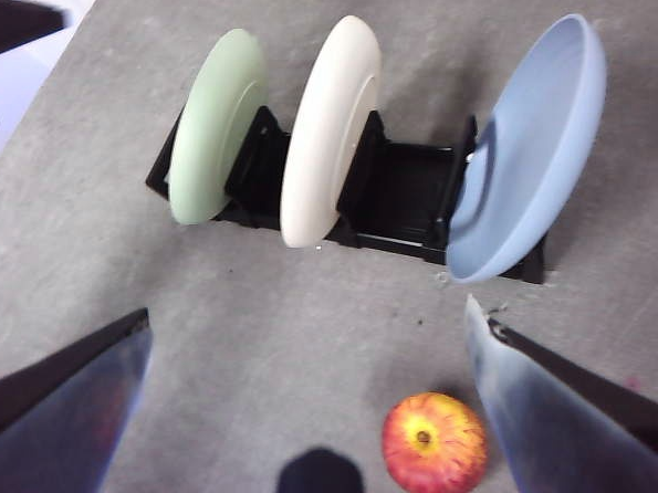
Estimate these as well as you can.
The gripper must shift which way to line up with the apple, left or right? Confirmed: right.
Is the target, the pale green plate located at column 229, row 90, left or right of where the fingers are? Pretty sure it's left.
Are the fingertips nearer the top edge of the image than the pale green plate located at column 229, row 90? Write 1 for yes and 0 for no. 0.
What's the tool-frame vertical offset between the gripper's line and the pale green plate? 27 mm up.
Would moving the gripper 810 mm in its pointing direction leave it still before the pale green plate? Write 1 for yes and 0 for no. 0
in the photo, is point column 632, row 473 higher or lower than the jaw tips Point column 632, row 473 is lower in the photo.
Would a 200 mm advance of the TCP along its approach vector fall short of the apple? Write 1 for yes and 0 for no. 0
